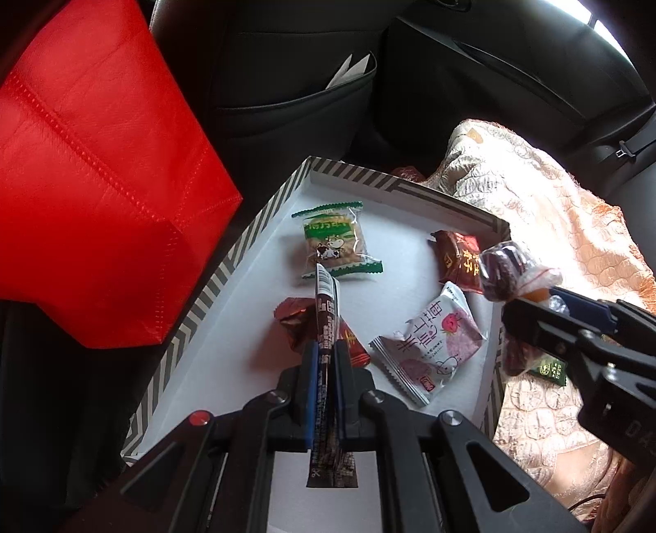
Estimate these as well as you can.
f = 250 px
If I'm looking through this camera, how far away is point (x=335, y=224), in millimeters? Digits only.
211

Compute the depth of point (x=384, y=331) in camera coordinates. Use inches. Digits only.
7.4

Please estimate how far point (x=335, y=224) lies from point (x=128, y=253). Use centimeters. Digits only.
16.0

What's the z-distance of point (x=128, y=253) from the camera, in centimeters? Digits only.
10.1

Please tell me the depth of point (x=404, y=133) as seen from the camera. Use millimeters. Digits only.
606

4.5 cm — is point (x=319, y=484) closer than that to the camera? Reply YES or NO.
NO.

